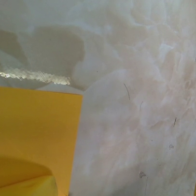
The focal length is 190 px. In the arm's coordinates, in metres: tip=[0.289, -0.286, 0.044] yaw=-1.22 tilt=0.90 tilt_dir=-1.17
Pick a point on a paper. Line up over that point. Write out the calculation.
Paper: at (26, 124)
Going straight down, the gripper lands at: (84, 161)
Error right in the picture ≈ -0.028 m
Error up in the picture ≈ 0.035 m
Picture right, in the arm's axes = (cos(yaw), sin(yaw)) = (cos(-1.22), sin(-1.22)) = (0.344, -0.939)
Picture up, in the arm's axes = (-sin(yaw), cos(yaw)) = (0.939, 0.344)
Move = error right * picture right + error up * picture up = -0.028 * (0.344, -0.939) + 0.035 * (0.939, 0.344) = (0.023, 0.038) m
Goal = tip + move = (0.289, -0.286) + (0.023, 0.038) = (0.312, -0.248) m
Distance to move = sqrt(0.023^2 + 0.038^2) = 0.044 m
Lined up to begin with (within 0.02 m)? 0.044 >= 0.02, so no
